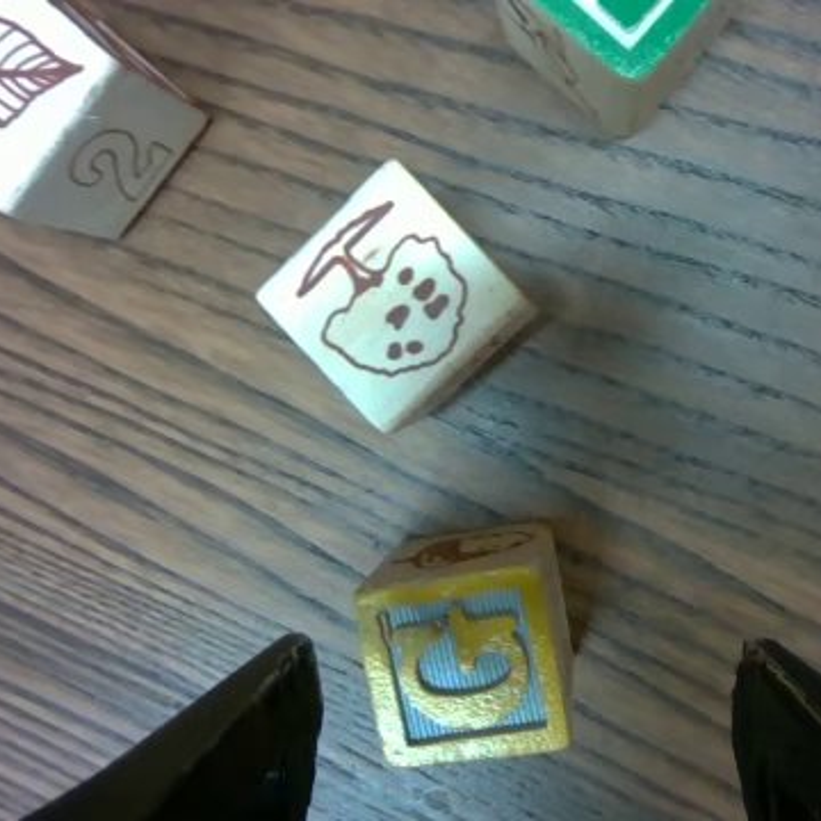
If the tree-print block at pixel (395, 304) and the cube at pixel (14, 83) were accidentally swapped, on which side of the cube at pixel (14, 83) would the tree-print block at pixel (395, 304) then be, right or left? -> left
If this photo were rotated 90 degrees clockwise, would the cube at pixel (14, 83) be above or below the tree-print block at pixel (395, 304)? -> above
